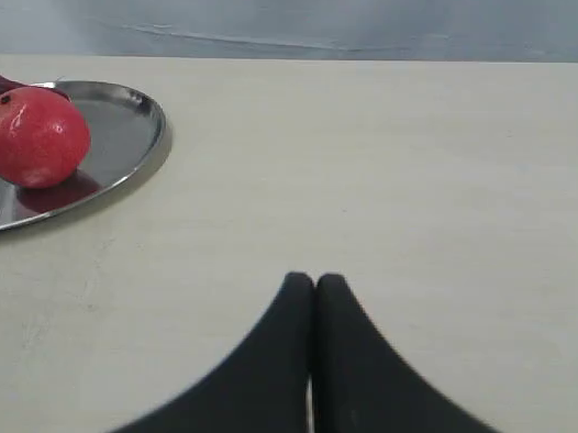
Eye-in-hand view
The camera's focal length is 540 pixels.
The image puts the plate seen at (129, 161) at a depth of 49.0 cm.
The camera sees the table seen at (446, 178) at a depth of 44.5 cm.
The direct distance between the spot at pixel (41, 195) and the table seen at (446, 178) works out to 33.6 cm.
